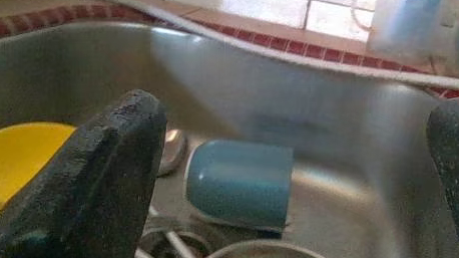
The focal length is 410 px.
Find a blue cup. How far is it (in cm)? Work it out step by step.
Position in the image: (239, 182)
Opposite edges: (185, 176), (290, 190)
Span in the image = √((290 - 185)² + (190 - 176)²) = 106 px
Real span ≈ 9.3 cm
Distance from the camera = focal length · real span / span in the image = 410 · 9.3 / 106 = 36.0 cm
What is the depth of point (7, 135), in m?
0.34
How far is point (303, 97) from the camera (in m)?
0.42
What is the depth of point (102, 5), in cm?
45.2
